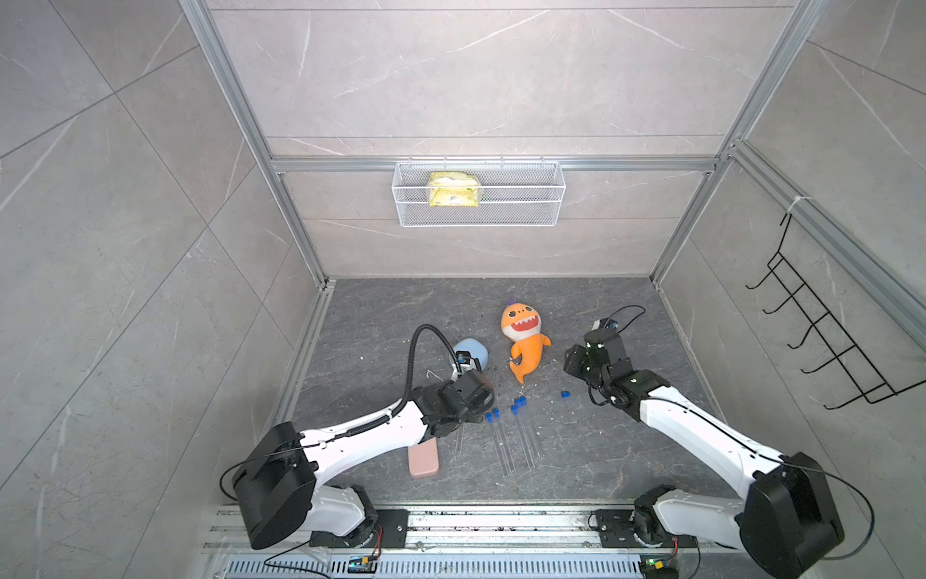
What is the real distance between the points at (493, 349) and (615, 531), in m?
0.53
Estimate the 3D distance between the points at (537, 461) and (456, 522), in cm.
22.8
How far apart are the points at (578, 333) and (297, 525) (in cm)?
87.3
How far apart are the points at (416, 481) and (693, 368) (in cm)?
86.4
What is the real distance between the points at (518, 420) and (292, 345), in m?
0.73
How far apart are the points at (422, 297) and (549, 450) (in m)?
0.61
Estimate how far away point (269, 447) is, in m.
0.44
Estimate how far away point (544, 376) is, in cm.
99.4
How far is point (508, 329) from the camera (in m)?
1.01
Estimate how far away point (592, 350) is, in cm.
66.8
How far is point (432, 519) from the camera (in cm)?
77.3
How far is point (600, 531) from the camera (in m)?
0.74
